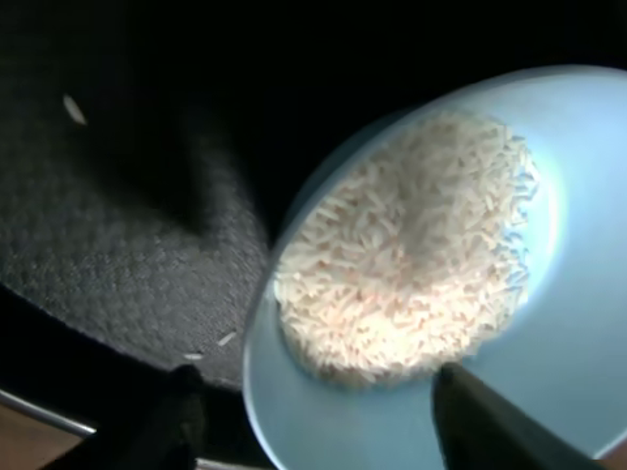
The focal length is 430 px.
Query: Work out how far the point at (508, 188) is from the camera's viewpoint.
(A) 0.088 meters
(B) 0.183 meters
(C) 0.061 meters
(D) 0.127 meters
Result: (D) 0.127 meters
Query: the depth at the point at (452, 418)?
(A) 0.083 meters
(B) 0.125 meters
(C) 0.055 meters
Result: (A) 0.083 meters
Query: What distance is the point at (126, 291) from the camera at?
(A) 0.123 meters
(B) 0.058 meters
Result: (A) 0.123 meters
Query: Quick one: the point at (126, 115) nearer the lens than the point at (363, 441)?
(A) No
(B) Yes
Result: (B) Yes
